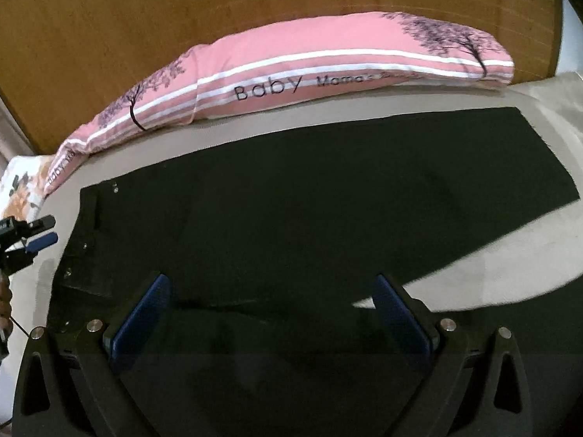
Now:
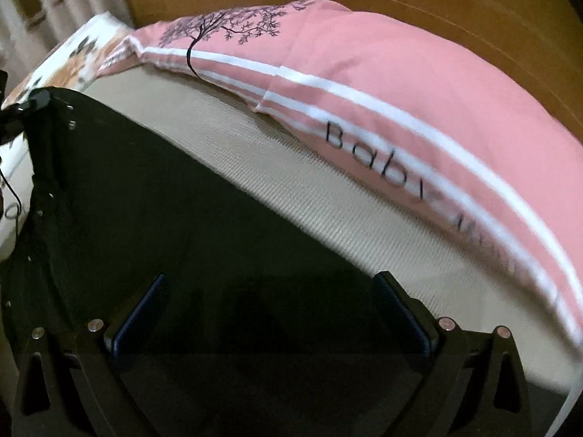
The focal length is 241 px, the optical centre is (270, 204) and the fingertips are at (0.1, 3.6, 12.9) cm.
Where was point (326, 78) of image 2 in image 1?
[222, 72]
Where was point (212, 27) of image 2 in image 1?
[139, 93]
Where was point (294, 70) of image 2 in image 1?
[205, 77]
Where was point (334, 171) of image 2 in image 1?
[250, 115]
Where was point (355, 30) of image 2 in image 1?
[222, 47]
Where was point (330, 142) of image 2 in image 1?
[240, 99]
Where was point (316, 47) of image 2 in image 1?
[209, 64]
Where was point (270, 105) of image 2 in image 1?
[202, 102]
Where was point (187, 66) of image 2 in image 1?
[133, 124]
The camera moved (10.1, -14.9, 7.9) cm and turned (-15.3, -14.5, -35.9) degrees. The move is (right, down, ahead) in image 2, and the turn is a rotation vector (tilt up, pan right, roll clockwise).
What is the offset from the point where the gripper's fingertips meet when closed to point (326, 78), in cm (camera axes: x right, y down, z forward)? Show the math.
Same point in image 1: (222, 72)
Lens distortion: too large to triangulate
Depth by eye ≈ 15.0 cm
Right of the camera ≈ 3.9 cm
Down from the camera ≈ -8.8 cm
Offset = (right, down, depth) - fingertips = (3.9, -8.8, 15.0) - (0.1, 3.6, 12.9) = (3.8, -12.4, 2.1) cm
Between the fingers? no
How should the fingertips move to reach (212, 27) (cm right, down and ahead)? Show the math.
Same point in image 1: (139, 93)
Lens distortion: large, but it mostly cancels out here
Corrected for the turn = (139, 93) rotated by (15.3, 14.5, 35.9) degrees = (308, -33)
Parallax in x = 308 - 212 = 96 px
Pixels from centre = 308 - 270 = 38 px
Depth = (focal length × move right - pixels from centre × move ahead) / parallax = (241 × 10.1 - 38 × 7.9) / 96 = (2434.1 - 300.2) / 96 = 2133.9 / 96 = 22.2 cm
Right of the camera ≈ -6.9 cm
Down from the camera ≈ -20.8 cm
Offset = (right, down, depth) - fingertips = (-6.9, -20.8, 22.2) - (0.1, 3.6, 12.9) = (-7.0, -24.4, 9.3) cm
Between the fingers? no
